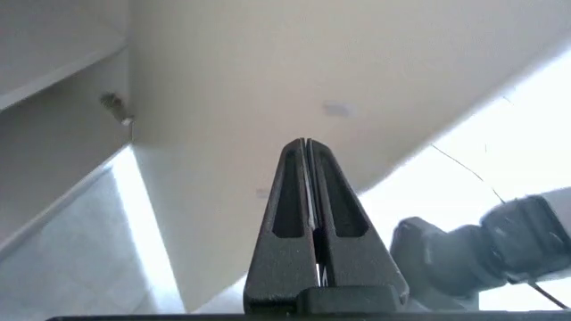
> Find the depth of the surface at (128,219). Roughly is fine. Don't use digits.
Sixty-nine centimetres
> Which has more distance from the camera: the surface at (78,18) or the surface at (31,275)?
The surface at (31,275)
> In this picture, how far from the camera is the surface at (85,97)? Roughly is fine. Don't use digits.
Sixty centimetres
> What's the z-distance of the surface at (42,226) from the camera? Roughly is fine. Don't use digits.
Sixty centimetres
> In three-dimensional space, how far apart are the surface at (128,219) and the surface at (74,34)? Roughly is fine. Don't use digits.
Forty-three centimetres
